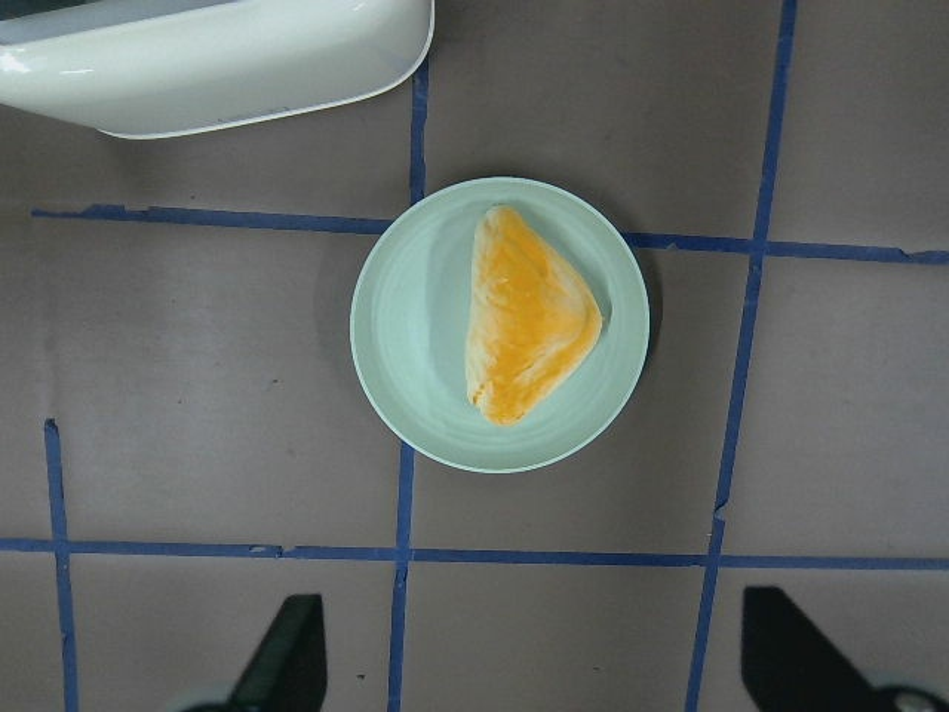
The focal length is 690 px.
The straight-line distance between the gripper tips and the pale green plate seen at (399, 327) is 322 millimetres.
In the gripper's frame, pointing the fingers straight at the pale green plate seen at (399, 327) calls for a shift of 66 millimetres left and 43 millimetres up.
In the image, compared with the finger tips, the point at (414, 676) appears lower.
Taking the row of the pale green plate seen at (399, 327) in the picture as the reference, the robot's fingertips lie below it.
